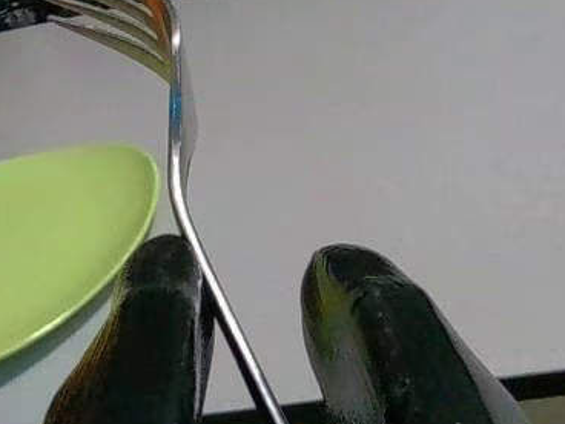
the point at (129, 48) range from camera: 143mm
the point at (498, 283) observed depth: 281mm
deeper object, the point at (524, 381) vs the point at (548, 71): The point at (548, 71)
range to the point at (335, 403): 82mm
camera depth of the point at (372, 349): 70mm
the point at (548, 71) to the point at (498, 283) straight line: 224mm
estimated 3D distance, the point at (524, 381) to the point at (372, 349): 194mm
